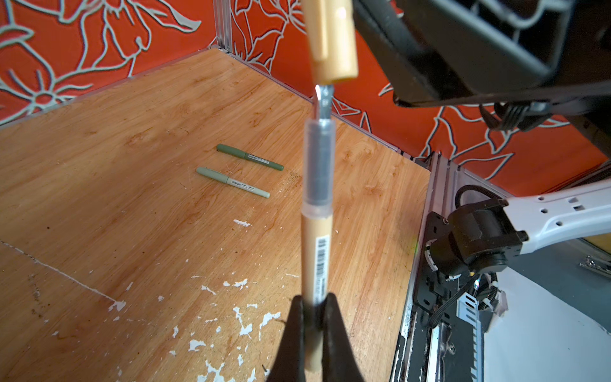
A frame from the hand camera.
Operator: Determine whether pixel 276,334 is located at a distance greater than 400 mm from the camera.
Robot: no
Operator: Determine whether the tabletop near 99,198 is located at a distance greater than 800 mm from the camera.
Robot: no
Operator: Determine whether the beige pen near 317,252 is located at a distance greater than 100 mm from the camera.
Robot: no
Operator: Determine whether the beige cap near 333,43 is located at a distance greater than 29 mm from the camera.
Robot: yes
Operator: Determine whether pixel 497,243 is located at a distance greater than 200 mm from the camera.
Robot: yes
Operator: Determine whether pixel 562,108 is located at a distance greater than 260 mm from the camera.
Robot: no
